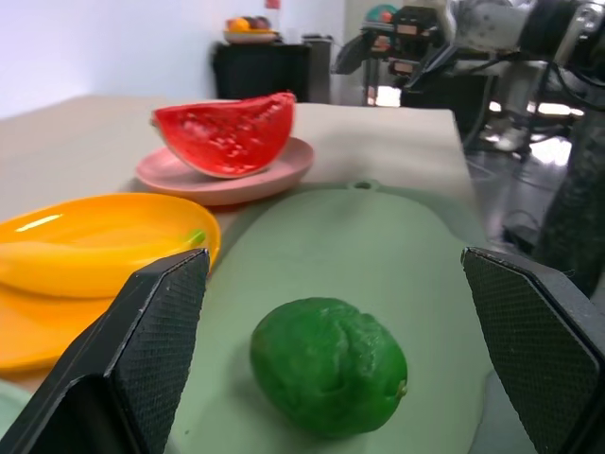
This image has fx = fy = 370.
From where the camera is, is point column 394, row 52 the more distant one compared to point column 234, row 276? Yes or no?
Answer: Yes
How long would a straight line from point column 234, row 276 to point column 462, row 13 be? (in millimetres) No need to be exact. Just the number.
Answer: 327
Calculate the distance from point column 262, row 381 to point column 342, row 171. (in millimetres) No need to be exact. Just the number.
Answer: 304
Depth order question: does point column 219, row 256 come after point column 131, row 181 going away from the camera? Yes or no?
Answer: No
Which one's nearer, point column 262, row 381 or point column 462, row 13?
Answer: point column 262, row 381
Is point column 342, row 171 more distant from the camera than 1000 millimeters? Yes or no?
Answer: No
